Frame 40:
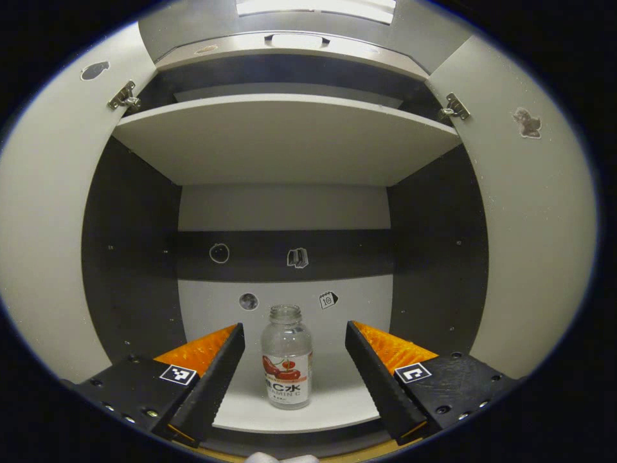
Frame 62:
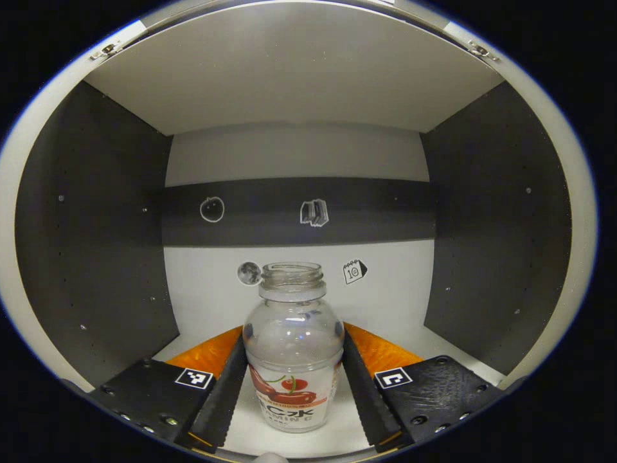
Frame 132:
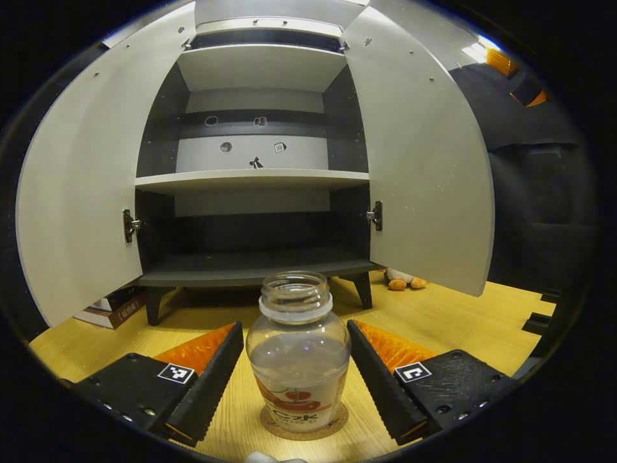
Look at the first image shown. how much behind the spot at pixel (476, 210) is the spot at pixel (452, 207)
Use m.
0.051 meters
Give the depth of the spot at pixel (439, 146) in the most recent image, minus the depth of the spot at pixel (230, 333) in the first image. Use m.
0.088 meters
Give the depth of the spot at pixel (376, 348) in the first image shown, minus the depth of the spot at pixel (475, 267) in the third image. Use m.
-0.086 meters
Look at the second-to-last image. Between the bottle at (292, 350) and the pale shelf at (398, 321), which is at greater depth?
the pale shelf
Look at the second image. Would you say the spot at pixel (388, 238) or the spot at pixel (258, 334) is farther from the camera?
the spot at pixel (388, 238)
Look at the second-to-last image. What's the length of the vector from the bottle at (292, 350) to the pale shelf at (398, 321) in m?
0.317 meters
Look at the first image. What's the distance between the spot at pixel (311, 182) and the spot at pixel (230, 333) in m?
0.359 meters
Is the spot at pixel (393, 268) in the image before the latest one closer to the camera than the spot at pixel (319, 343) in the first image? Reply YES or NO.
YES
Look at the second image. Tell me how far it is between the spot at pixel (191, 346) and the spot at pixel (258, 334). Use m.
0.291 meters
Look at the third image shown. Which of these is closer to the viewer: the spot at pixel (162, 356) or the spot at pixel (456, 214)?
the spot at pixel (162, 356)
